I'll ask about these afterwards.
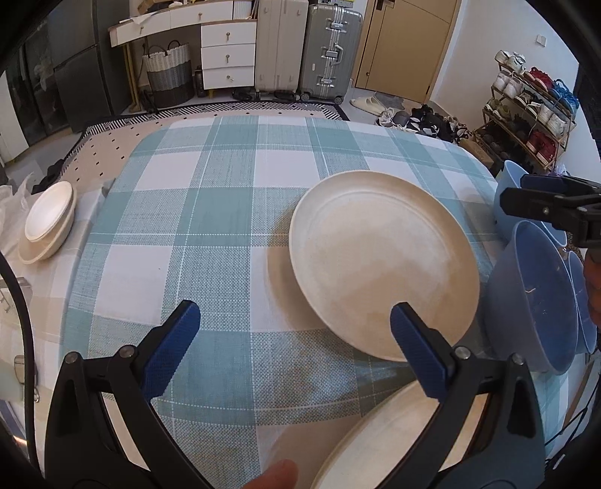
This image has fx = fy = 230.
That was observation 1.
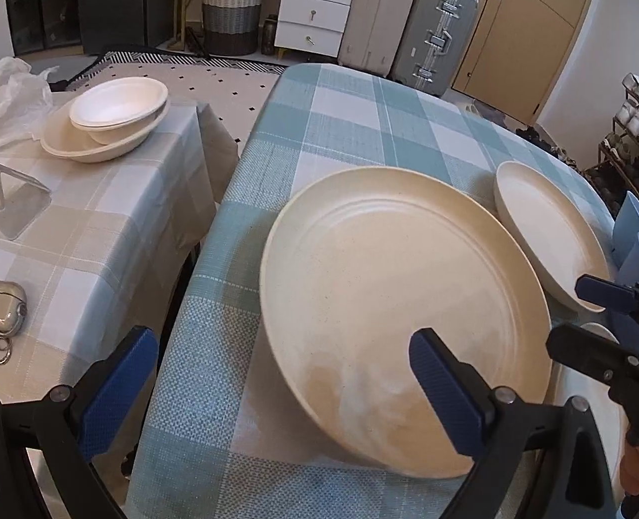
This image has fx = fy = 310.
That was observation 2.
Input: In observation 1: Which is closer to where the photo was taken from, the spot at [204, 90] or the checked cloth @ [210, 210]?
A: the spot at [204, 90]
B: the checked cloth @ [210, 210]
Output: B: the checked cloth @ [210, 210]
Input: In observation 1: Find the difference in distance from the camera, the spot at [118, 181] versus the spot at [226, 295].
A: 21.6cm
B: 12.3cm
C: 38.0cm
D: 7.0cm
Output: D: 7.0cm
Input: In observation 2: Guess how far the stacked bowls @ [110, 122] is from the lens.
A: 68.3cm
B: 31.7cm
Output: B: 31.7cm
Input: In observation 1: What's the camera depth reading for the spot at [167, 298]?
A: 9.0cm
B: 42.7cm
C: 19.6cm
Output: C: 19.6cm
